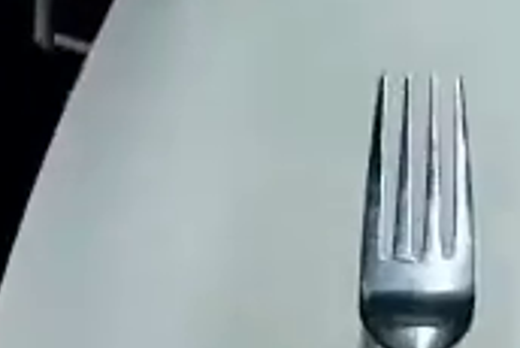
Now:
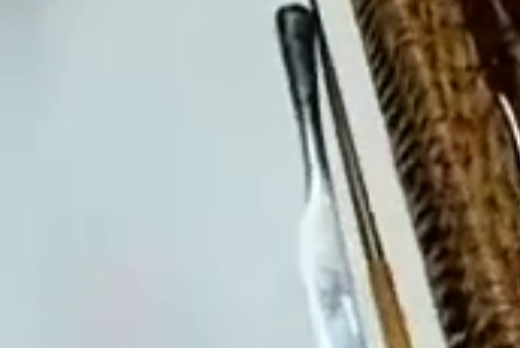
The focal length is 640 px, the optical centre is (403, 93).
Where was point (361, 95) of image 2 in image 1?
out of view
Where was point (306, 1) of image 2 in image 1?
out of view
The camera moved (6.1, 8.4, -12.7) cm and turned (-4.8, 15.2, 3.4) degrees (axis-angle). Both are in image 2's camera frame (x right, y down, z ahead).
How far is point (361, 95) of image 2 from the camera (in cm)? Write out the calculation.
Same point in image 1: out of view, so can't triangulate
Depth ≈ 30.7 cm
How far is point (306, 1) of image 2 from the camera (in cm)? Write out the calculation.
Same point in image 1: out of view, so can't triangulate
Depth ≈ 34.1 cm
